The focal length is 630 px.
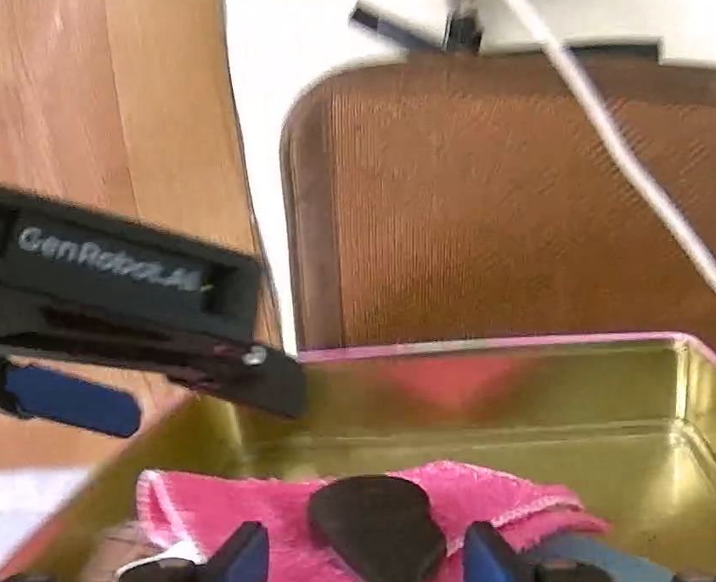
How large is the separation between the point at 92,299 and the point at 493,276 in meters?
0.346

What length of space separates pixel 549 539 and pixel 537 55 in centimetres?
31.0

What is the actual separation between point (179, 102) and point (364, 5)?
0.146 m

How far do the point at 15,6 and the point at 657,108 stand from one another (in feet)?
1.568

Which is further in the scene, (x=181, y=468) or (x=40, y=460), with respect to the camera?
(x=40, y=460)

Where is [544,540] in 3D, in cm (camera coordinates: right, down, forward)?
(7.1, 9.2, 21.6)

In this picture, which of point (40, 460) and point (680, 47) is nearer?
point (680, 47)

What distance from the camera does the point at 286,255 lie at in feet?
1.470

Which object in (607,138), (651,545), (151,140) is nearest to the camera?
(651,545)

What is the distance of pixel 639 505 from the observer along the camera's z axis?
29.9cm

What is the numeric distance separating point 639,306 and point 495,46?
204mm

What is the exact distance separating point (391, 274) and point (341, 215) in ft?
0.168

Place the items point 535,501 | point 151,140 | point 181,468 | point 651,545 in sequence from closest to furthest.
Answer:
point 535,501 < point 651,545 < point 181,468 < point 151,140

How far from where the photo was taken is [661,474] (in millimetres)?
317

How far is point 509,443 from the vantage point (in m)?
0.369

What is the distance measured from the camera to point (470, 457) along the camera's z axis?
36.4cm

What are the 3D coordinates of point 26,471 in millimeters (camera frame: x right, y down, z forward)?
(-255, 129, 421)

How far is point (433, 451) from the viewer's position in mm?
373

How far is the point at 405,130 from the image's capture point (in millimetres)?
401

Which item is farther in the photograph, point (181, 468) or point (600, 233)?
point (600, 233)

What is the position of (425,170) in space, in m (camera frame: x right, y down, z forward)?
(0.044, -0.079, 0.404)

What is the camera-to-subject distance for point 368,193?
1.356 feet

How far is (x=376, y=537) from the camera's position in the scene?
0.658 ft
